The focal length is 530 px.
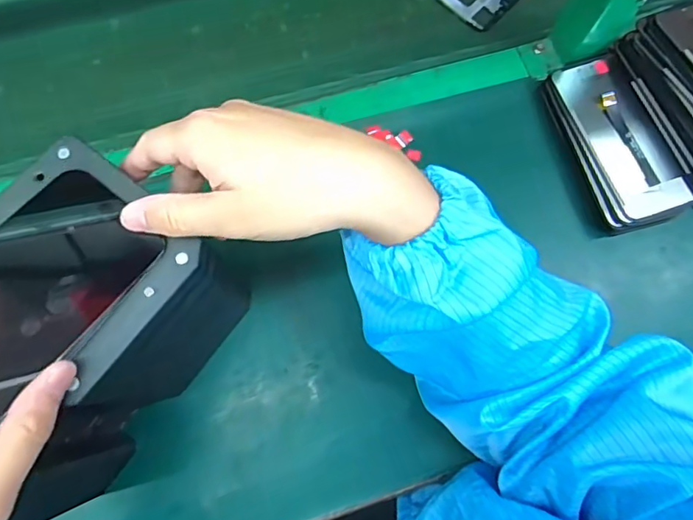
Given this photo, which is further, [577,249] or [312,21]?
[312,21]

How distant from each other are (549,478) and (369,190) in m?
0.197

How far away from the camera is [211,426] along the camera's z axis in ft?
1.457

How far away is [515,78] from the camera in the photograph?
50.4cm

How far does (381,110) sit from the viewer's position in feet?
1.640

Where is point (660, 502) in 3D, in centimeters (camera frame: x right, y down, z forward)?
(15.4, 11.7, 27.3)

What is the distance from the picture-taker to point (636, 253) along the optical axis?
0.469 metres

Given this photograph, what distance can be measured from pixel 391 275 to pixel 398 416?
8.41 inches

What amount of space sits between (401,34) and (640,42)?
0.744ft

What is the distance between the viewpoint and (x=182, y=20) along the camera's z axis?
52.4cm

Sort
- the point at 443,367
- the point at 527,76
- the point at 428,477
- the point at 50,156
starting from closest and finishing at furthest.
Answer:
the point at 50,156
the point at 443,367
the point at 428,477
the point at 527,76

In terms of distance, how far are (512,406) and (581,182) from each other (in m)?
0.235

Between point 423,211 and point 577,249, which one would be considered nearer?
point 423,211

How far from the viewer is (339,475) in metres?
0.432

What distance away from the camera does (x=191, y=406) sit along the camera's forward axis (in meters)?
0.446

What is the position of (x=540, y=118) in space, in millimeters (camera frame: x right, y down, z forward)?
(185, -137, 488)

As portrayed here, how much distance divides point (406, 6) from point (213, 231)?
39.7cm

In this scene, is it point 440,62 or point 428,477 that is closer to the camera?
point 428,477

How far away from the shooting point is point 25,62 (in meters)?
0.515

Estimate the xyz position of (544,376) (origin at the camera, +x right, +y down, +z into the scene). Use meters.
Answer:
(0.121, 0.069, 0.332)

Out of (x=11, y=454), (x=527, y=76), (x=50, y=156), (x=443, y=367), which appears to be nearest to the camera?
(x=11, y=454)

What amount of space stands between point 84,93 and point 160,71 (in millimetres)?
77

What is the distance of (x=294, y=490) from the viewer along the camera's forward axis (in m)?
0.429
